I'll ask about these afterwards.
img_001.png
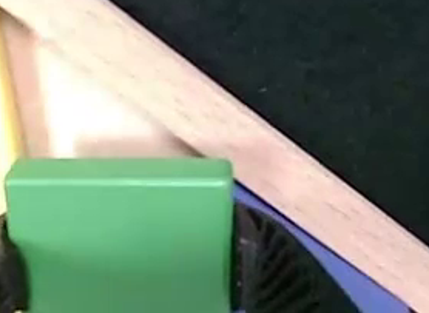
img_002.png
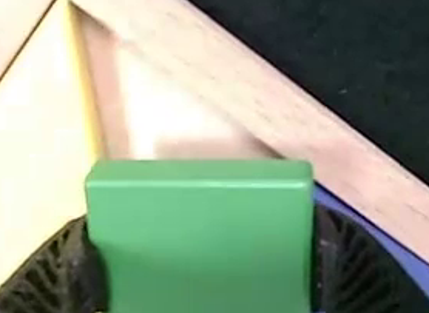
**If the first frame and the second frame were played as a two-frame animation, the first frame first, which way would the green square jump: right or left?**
right

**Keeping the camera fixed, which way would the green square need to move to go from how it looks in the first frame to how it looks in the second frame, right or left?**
right

